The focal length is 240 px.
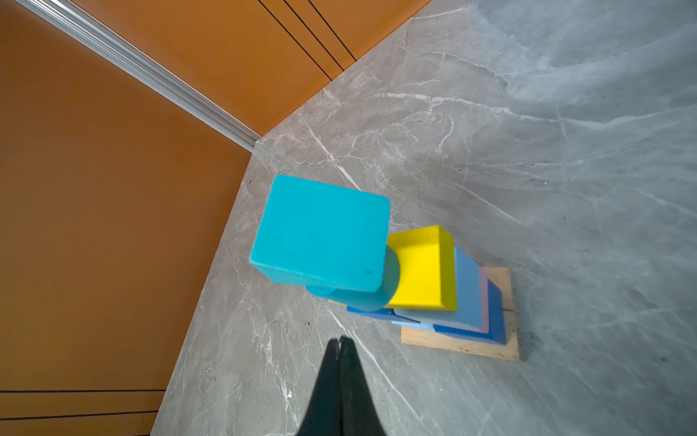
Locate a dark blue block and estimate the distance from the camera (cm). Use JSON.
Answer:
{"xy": [496, 315], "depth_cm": 13.8}

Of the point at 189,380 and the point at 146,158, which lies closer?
the point at 189,380

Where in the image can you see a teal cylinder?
[367, 296]

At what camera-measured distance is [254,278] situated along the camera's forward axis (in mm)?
413

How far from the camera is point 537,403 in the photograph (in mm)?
133

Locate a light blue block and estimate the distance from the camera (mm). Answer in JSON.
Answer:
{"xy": [467, 291], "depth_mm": 109}

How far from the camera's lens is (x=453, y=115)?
0.25 metres

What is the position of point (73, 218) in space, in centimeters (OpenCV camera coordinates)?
(-51.6, 1.4, 47.1)

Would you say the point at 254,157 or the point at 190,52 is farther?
the point at 254,157

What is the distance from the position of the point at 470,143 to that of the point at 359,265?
0.674 feet

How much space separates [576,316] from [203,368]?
501 mm

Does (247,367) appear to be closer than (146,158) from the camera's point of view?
Yes

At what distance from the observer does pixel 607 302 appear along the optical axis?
13.0 cm

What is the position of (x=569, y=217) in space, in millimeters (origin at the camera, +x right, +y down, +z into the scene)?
(145, 4, 155)

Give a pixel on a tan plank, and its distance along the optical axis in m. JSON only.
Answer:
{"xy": [471, 346], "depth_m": 0.153}

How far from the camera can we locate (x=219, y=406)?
13.40 inches

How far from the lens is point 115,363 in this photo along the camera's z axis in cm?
47.8

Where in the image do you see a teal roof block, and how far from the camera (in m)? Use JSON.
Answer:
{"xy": [320, 233], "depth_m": 0.075}

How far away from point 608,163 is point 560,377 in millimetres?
123

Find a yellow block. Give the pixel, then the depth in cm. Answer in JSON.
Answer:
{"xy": [422, 268], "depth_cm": 9.7}

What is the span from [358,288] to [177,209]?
0.66 m

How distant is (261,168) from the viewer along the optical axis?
0.60m

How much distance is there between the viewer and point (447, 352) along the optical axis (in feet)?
0.57
